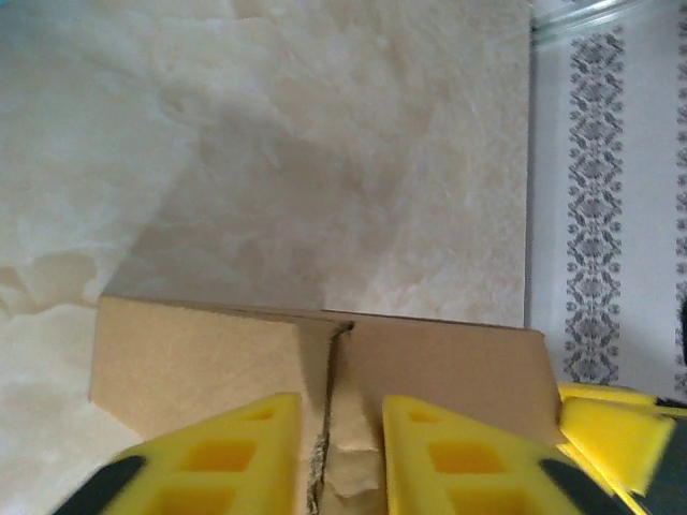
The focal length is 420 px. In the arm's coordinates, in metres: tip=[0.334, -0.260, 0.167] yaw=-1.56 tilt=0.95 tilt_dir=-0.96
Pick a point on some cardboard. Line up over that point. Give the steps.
Cardboard: pixel (175, 364)
Where the gripper would land: (339, 415)
Gap right in the picture ≈ 0.000 m
Gap up in the picture ≈ 0.000 m
Picture right, in the arm's axes = (cos(yaw), sin(yaw)) = (cos(-1.56), sin(-1.56)) = (0.011, -1.000)
Picture up, in the arm's axes = (-sin(yaw), cos(yaw)) = (1.000, 0.011)
Move = gap right * picture right + gap up * picture up = 0.000 * (0.011, -1.000) + 0.000 * (1.000, 0.011) = (0.000, 0.000) m
Target = tip + move = (0.334, -0.260) + (0.000, 0.000) = (0.334, -0.260) m
Distance to move = sqrt(0.000^2 + 0.000^2) = 0.000 m
Lined up before the move (within 0.02 m)? 0.000 < 0.02, so yes
